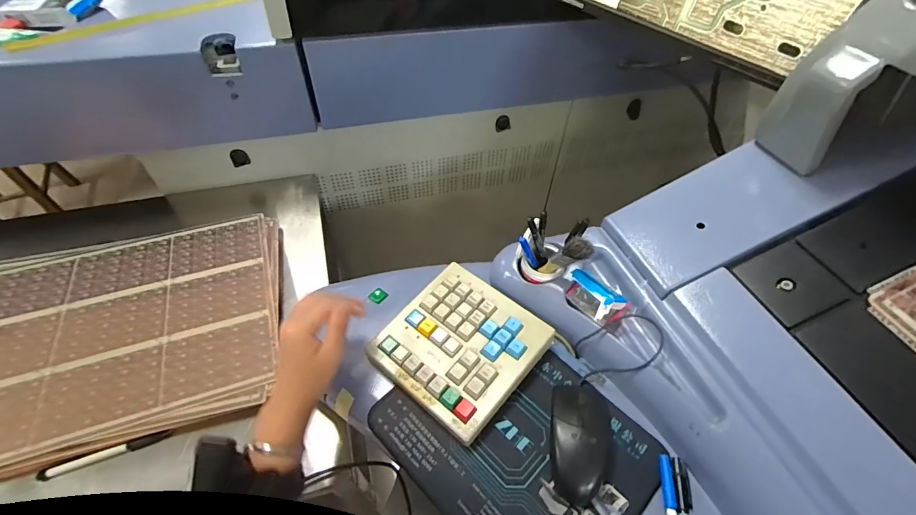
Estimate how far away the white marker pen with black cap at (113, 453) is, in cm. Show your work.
Opposite edges: (36, 477), (173, 431)
True size ≈ 18.0 cm
Size in the image = √((173 − 36)² + (477 − 431)²) = 145 px
Focal length ≈ 420 px
Depth = focal length × true size / size in the image = 420 × 18.0 / 145 = 52.1 cm
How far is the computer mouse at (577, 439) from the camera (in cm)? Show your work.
Opposite edges: (581, 384), (581, 508)
True size ≈ 12.3 cm
Size in the image = 508 − 384 = 124 px
Depth = focal length × true size / size in the image = 420 × 12.3 / 124 = 41.7 cm
